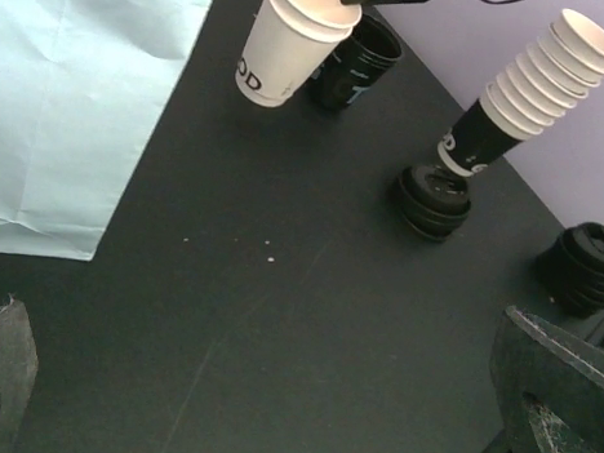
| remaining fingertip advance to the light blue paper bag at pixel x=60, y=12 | 14 centimetres |
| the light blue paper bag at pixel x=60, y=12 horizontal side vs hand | Left |
